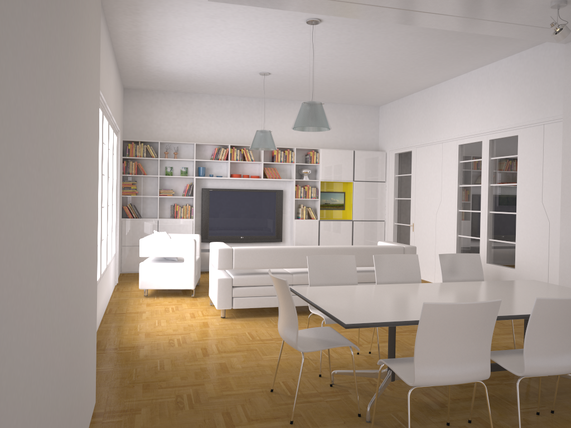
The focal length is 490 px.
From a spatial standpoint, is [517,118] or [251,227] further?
[251,227]

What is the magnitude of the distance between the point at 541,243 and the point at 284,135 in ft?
18.2

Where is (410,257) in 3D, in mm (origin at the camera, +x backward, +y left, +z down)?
(-4814, -1213, 527)

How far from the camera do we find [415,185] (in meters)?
9.36

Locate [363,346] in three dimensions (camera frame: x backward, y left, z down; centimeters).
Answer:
(-487, -77, 141)

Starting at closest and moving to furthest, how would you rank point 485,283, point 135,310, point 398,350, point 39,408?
point 39,408 → point 485,283 → point 398,350 → point 135,310

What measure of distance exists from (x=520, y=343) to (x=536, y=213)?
80.0 inches

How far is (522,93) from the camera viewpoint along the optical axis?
6.70 metres

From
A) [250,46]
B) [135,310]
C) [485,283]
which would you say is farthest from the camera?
[250,46]

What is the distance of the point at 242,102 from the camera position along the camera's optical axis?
10.1 metres

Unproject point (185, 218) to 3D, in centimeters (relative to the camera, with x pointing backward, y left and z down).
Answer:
(-955, 192, 29)

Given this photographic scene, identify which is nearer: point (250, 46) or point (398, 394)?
point (398, 394)

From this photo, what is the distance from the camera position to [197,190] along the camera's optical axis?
980 centimetres

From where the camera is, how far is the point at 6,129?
1.25 meters

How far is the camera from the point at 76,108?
2.38 meters

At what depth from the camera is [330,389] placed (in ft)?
12.4

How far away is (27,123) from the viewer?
4.76ft

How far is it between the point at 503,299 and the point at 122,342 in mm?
3508

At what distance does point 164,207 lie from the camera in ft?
31.6

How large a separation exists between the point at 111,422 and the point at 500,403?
2690mm

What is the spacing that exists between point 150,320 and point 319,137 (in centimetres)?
599

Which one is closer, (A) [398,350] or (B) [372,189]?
(A) [398,350]

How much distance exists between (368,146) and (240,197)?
310 centimetres
